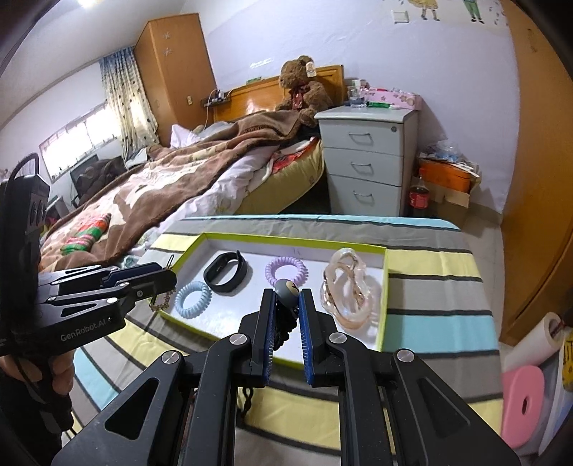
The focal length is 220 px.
Question: Distance of the surface at column 416, row 138 from the lens? I need it in inches. Roughly is fine.
Answer: 37 in

Question: How far into the scene is the surface at column 462, row 172, counting from the camera? I need it in inches. Roughly is fine.
Answer: 30 in

Question: From this vantage point, how far off is the surface at column 307, row 305? I need it in inches. Roughly is fine.
Answer: 4 in

Question: the camera and the surface at column 237, row 267 less than 23 in apart?
Answer: yes

Question: Could you estimate how far the surface at column 106, row 249 is from the camera? I need it in inches. Roughly is fine.
Answer: 22 in

Question: From the camera, how far is the surface at column 167, row 123? I need it in inches. Roughly is fine.
Answer: 74 in

Question: how far away is the surface at column 237, row 267 from the surface at column 416, row 138
I need it in inches. Roughly is fine.
Answer: 46 in

